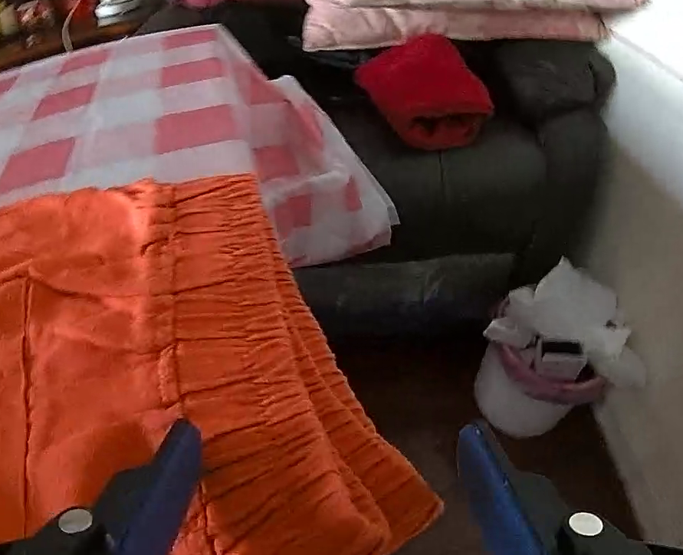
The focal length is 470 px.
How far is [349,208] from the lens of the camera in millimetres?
631

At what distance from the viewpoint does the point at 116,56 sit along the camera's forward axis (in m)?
0.405

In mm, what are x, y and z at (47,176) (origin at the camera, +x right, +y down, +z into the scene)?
(-182, -66, 248)

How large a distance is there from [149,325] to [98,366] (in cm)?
2.2

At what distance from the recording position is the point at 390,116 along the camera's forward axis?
683mm

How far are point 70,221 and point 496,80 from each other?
74.2 centimetres

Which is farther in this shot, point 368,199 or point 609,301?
point 609,301

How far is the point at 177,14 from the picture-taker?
0.846 m

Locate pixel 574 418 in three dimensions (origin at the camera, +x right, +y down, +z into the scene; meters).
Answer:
(0.496, 0.291, 0.881)

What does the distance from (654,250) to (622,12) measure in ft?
1.407

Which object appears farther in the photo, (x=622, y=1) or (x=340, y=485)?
(x=622, y=1)

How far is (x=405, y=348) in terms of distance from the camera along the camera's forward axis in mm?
999

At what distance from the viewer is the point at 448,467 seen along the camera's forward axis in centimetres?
81.6

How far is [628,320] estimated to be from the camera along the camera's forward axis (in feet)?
2.500

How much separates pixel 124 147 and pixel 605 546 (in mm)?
304

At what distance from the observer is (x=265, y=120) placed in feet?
1.783

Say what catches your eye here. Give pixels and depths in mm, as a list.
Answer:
- gathered waistband [247,339]: 148 mm
- dark floor [440,402]: 911 mm
